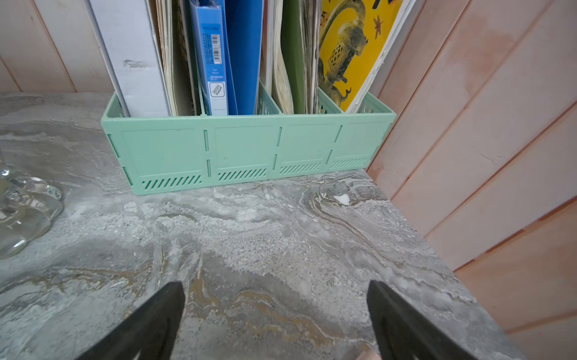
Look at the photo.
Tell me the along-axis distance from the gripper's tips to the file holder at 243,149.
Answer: 0.152 m
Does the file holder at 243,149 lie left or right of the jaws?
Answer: left
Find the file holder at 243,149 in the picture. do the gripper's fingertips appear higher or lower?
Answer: lower
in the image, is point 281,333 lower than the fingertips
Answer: yes
